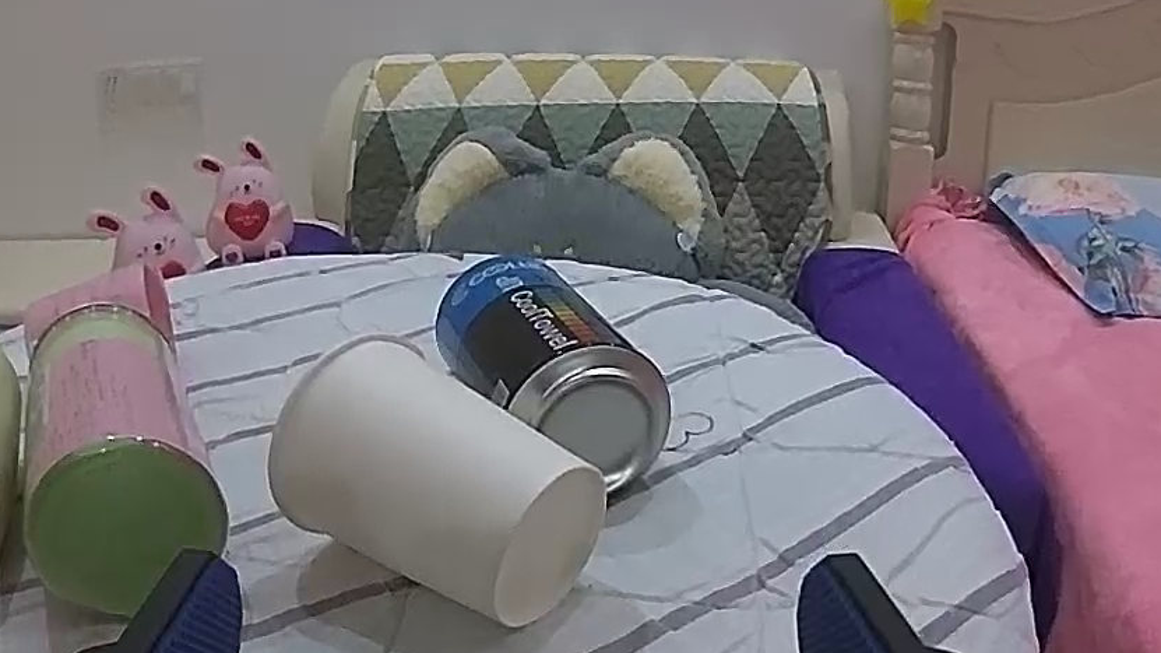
teleop here, will the white cup fit between the pads at 3 centimeters open?
Answer:
nope
If you measured the white cup with a tape, what would you get along its longest side?
Answer:
It measures roughly 10.4 centimeters.
Of the white cup and the blue-and-black can, which sits deeper in the scene?
Answer:
Probably the blue-and-black can.
